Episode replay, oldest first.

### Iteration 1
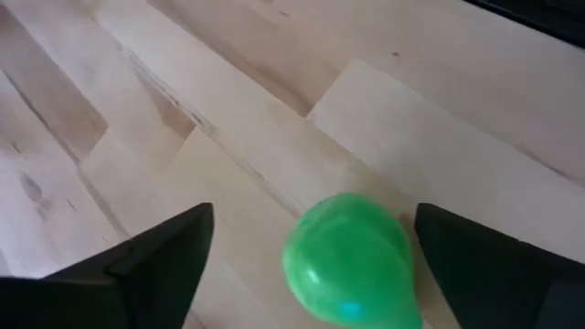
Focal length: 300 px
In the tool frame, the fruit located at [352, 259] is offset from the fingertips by 9 mm to the right, 5 mm down and 17 mm back.

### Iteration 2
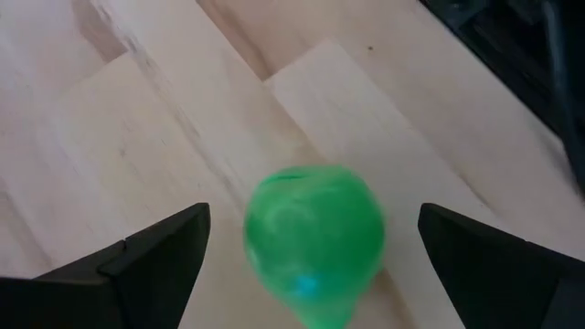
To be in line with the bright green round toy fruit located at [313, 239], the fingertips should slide 4 mm to the left.
